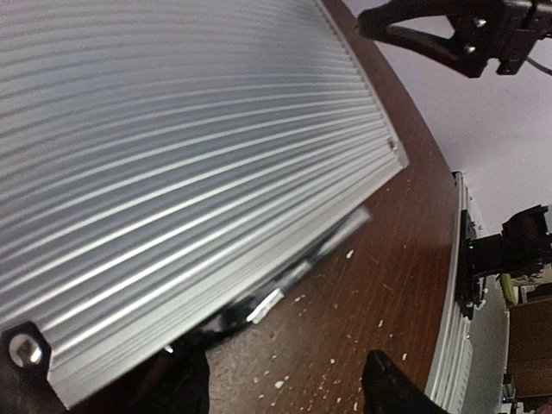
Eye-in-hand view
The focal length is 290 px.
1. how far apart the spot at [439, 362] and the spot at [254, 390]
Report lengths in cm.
about 25.4 cm
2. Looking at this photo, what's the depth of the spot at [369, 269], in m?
about 0.217 m
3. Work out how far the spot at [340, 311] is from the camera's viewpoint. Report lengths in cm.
about 18.3 cm
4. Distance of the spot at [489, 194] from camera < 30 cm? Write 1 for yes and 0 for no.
0
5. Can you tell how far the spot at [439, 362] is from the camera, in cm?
about 27.2 cm
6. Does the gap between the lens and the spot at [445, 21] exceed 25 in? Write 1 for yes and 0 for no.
0
